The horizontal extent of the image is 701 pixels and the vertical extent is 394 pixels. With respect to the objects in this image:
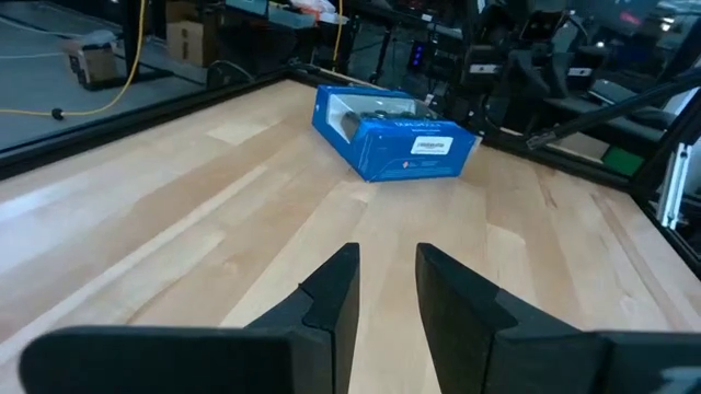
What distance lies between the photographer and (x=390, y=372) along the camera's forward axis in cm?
24.4

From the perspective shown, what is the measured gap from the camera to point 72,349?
1.39 inches

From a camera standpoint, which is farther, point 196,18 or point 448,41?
point 196,18

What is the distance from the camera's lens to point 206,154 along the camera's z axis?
0.423 meters

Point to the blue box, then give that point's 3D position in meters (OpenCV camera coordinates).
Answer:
[394,136], at (0.051, -0.079, 0.442)

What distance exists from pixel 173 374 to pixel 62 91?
3.209 meters

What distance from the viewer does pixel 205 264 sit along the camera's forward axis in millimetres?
284

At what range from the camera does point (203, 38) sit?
10.398 feet

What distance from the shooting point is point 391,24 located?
11.421 feet

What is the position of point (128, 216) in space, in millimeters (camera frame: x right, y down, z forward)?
(-198, 14, 309)

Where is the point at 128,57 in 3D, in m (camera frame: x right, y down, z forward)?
(-1.667, -1.056, 2.597)

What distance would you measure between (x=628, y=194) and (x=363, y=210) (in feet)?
1.910

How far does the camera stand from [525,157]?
70.1 cm

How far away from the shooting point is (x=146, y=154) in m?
0.393

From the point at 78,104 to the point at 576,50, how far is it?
2.839m

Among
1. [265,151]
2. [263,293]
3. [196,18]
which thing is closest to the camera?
[263,293]

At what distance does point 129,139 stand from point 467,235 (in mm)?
409

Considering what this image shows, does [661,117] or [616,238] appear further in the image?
[661,117]
